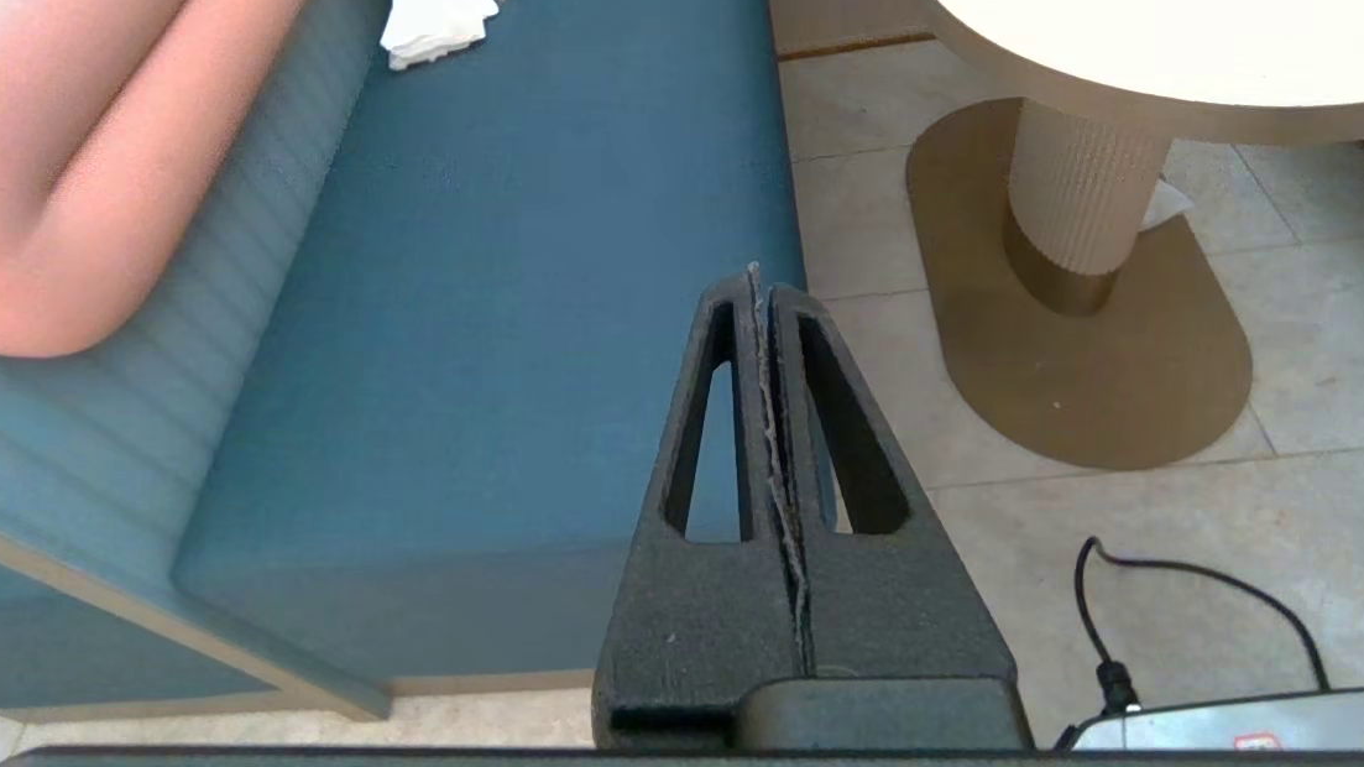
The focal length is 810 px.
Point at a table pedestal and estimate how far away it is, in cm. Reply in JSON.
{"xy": [1090, 329], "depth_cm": 108.1}
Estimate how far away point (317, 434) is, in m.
0.65
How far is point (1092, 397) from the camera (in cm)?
102.3
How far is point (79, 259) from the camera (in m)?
0.53
